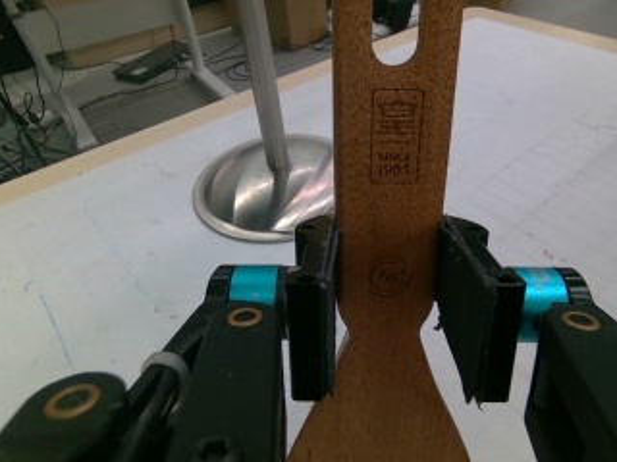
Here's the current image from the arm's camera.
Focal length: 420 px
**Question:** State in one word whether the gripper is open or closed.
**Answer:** Closed

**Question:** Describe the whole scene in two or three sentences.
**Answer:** A black gripper with turquoise accents holds a brown wooden utensil upright over a white table with a light wood edge. A shiny round metal base with a pole stands on the table behind it. Beyond the table, cables and a dark box-like object lie on a grey floor.

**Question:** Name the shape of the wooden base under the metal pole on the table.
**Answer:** It's round, but metal, not wooden.

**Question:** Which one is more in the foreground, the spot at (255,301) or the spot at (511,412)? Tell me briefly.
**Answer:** The spot at (255,301) is closest.

